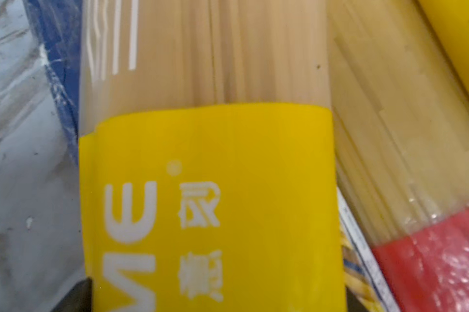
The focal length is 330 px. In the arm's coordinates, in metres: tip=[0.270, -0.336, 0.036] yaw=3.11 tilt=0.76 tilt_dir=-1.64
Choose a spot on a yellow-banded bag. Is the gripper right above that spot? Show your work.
Yellow-banded bag: pixel (206, 13)
Going straight down, the gripper lands at: (208, 304)
Gap right in the picture ≈ -0.002 m
Gap up in the picture ≈ 0.067 m
Picture right, in the arm's axes = (cos(yaw), sin(yaw)) = (cos(3.11), sin(3.11)) = (-1.000, 0.032)
Picture up, in the arm's axes = (-sin(yaw), cos(yaw)) = (-0.032, -1.000)
Move = gap right × picture right + gap up × picture up = -0.002 × (-1.000, 0.032) + 0.067 × (-0.032, -1.000) = (0.000, -0.067) m
Goal = tip + move = (0.270, -0.336) + (0.000, -0.067) = (0.270, -0.403) m
Distance to move = √(0.000² + (-0.067)²) = 0.067 m
Lined up (within 0.02 m)? 0.067 ≥ 0.02, so no
